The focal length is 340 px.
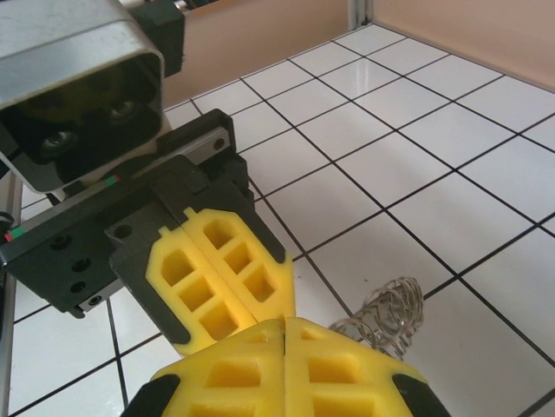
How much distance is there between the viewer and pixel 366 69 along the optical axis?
22.62 inches

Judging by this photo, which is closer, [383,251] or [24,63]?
[24,63]

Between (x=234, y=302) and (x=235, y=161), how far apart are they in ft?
0.27

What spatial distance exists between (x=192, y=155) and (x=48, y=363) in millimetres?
297

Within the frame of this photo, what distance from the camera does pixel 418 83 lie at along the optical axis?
1.706ft

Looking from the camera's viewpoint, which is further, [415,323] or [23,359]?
[23,359]

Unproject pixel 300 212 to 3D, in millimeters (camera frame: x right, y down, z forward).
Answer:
(26, 0, 388)

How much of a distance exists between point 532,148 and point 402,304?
267mm

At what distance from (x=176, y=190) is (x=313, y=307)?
0.22 meters

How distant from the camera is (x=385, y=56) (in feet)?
1.94

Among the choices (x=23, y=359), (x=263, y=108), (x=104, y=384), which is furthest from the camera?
(x=263, y=108)

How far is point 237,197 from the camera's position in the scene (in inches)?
5.15

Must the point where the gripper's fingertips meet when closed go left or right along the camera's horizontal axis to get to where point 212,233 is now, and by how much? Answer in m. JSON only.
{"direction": "left", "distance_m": 0.026}

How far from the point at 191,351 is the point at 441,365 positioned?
0.23m

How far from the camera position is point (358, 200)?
1.262 feet

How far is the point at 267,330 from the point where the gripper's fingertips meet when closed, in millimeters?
13

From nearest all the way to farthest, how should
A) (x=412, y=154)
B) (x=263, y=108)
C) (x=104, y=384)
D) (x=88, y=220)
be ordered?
1. (x=88, y=220)
2. (x=104, y=384)
3. (x=412, y=154)
4. (x=263, y=108)

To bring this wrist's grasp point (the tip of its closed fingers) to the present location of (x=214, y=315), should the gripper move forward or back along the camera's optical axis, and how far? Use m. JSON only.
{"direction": "forward", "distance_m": 0.021}

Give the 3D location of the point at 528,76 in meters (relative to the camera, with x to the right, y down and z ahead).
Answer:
(0.364, -0.197, 0.491)

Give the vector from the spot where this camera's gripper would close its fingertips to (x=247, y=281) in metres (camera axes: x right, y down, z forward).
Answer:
(-0.012, -0.010, 0.026)

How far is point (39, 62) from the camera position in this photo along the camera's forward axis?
0.239 ft

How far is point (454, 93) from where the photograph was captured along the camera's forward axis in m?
0.48

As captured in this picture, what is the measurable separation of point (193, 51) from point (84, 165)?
60.6cm

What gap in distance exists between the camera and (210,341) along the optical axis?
0.11 metres

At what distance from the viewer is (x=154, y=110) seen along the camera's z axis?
4.41 inches

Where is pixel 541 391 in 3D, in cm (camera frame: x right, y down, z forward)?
(18.5, 12.5, 23.8)

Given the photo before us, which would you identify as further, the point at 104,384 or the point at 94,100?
the point at 104,384
